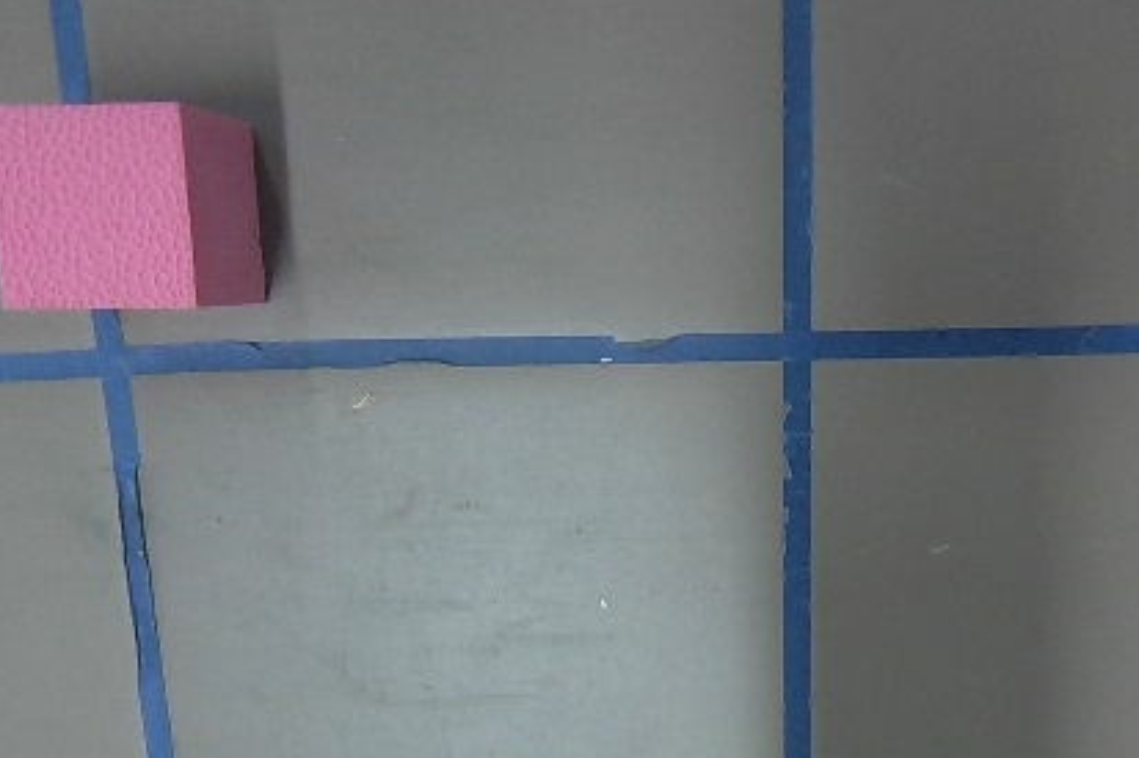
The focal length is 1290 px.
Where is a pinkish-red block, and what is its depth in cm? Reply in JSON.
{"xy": [119, 202], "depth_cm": 38.0}
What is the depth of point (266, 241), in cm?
44.0
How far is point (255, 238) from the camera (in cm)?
43.2
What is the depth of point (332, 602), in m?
0.471
